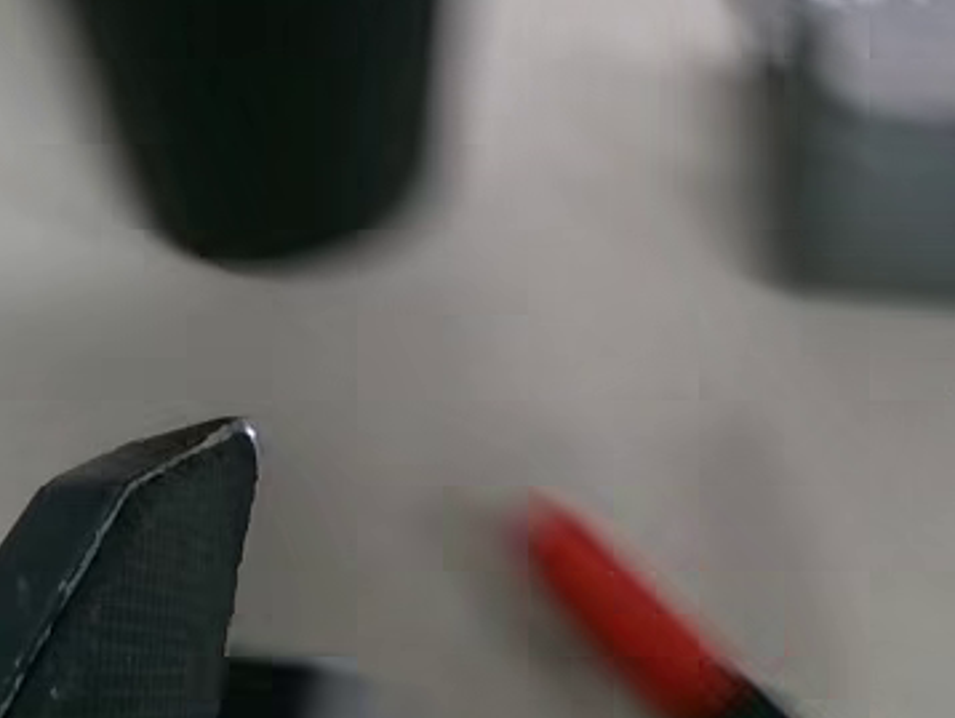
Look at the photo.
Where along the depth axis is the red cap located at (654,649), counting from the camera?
roughly 13.9 cm
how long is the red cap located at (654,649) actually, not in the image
roughly 3.7 cm
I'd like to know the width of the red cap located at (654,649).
roughly 1.0 cm
